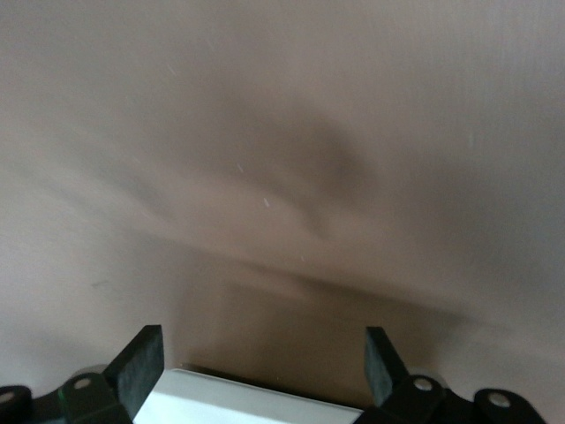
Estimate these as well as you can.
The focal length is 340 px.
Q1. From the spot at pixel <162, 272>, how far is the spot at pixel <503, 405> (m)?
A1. 0.222 m

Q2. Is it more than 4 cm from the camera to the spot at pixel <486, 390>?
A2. Yes

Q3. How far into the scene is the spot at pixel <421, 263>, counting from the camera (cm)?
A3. 20.6 cm

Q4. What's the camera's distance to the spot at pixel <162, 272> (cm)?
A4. 25.5 cm

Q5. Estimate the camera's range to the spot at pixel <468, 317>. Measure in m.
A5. 0.227 m

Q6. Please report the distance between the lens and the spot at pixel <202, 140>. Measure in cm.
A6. 18.2 cm

